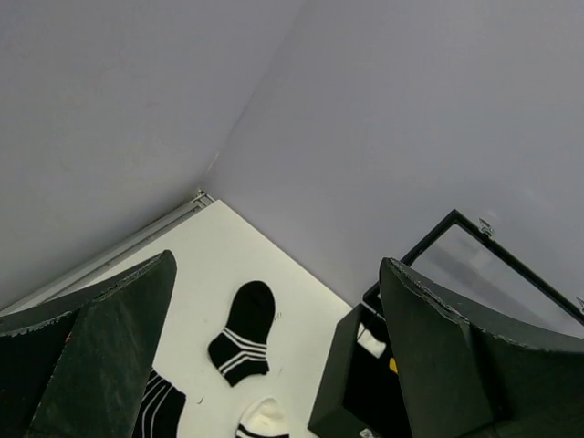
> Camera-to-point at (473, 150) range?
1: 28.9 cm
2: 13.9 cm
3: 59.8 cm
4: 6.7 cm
3: 59.8 cm
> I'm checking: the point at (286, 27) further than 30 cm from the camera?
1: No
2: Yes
2: Yes
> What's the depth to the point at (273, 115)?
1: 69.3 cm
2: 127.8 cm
1: 69.3 cm
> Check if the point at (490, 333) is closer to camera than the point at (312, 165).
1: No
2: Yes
2: Yes
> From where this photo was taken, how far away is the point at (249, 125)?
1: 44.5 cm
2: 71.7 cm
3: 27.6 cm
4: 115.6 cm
2: 71.7 cm
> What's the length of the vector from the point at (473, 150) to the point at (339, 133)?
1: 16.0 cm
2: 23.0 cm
2: 23.0 cm
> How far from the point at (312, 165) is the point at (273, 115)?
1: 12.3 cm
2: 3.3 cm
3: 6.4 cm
1: 12.3 cm
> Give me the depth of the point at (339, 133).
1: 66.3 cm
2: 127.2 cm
1: 66.3 cm
